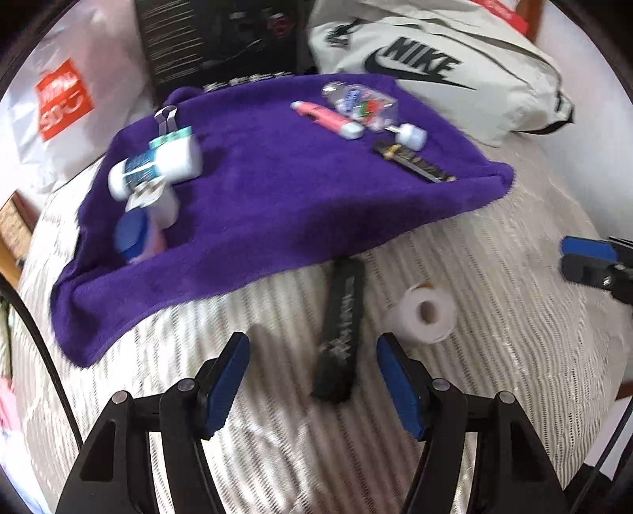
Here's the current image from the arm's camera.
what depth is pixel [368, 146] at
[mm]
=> approximately 193 millimeters
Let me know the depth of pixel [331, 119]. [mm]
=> approximately 196 millimeters
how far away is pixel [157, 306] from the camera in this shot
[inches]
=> approximately 4.9 inches
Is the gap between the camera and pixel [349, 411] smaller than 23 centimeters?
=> yes
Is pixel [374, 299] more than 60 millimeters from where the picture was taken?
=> yes
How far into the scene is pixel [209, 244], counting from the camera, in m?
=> approximately 0.109 meters
